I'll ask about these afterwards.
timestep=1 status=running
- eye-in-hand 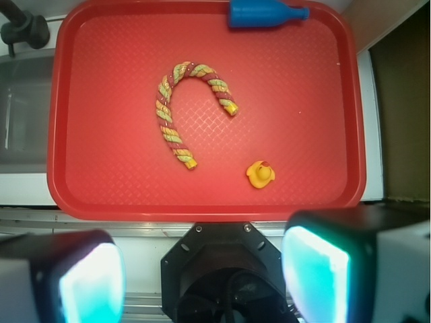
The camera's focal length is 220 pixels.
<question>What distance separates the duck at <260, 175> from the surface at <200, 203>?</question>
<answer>8.2 centimeters</answer>
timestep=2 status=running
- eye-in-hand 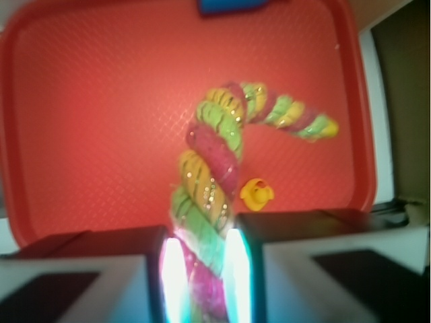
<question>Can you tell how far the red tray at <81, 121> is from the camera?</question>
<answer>22.6 centimeters</answer>
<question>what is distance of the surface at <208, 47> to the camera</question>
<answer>23.2 centimeters</answer>
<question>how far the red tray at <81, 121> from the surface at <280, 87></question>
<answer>21.4 centimeters</answer>
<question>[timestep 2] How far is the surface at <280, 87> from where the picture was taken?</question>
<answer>23.9 centimeters</answer>
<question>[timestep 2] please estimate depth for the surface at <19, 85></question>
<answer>21.9 centimeters</answer>
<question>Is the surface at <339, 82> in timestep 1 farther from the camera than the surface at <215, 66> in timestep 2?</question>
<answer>Yes</answer>
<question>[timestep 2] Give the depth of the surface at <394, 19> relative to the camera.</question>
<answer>21.3 centimeters</answer>
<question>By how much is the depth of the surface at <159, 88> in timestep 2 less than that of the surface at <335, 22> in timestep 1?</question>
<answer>6.1 centimeters</answer>
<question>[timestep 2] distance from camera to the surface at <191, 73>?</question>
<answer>23.2 centimeters</answer>
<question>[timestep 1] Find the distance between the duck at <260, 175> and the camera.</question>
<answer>27.1 centimeters</answer>
